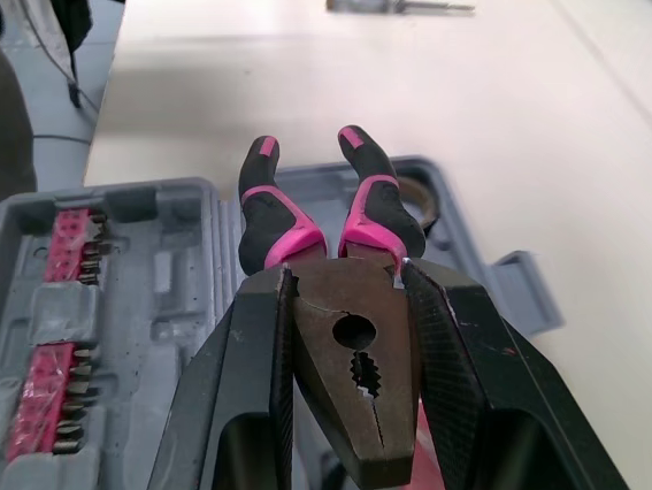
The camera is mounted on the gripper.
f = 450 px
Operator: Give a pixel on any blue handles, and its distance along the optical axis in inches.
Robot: Blue handles not visible.
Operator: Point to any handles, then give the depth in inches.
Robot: (284, 220), 4.5 inches
